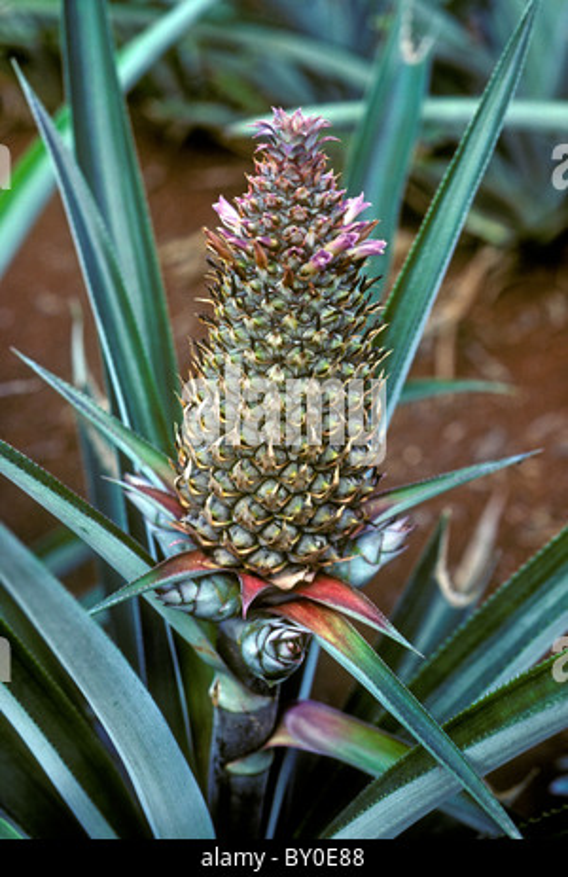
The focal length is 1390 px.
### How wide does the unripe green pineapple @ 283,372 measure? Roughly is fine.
It's about 0.07 metres across.

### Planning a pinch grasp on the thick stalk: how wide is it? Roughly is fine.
Just about 0.02 metres.

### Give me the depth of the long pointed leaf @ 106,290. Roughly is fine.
0.58 metres.

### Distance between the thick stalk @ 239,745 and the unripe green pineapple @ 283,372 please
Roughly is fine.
Around 0.17 metres.

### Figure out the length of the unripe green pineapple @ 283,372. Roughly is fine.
That's around 0.17 metres.

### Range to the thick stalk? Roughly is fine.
Looks like 0.58 metres.

